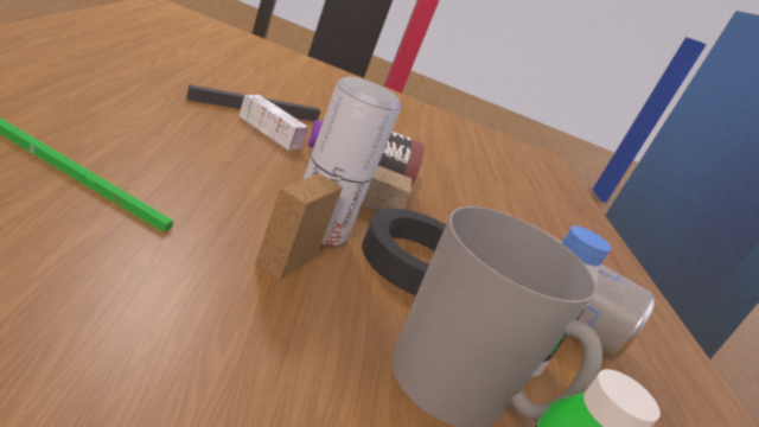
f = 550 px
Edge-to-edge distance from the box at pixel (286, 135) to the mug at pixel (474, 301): 11.3 inches
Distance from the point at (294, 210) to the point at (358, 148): 3.0 inches
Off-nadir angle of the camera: 65 deg
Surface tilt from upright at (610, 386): 90 deg
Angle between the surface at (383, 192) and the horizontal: 90 deg
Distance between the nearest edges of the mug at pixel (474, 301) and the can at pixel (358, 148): 3.9 inches
